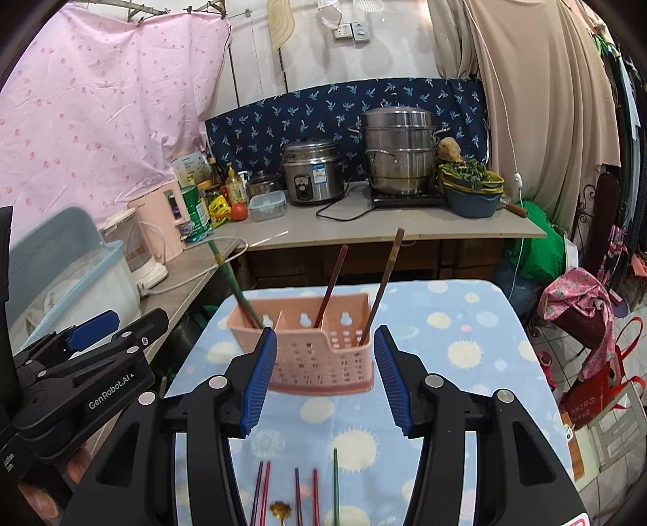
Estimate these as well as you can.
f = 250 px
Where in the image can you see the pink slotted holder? 319,356
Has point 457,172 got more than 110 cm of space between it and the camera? no
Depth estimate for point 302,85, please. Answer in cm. 104.5 cm
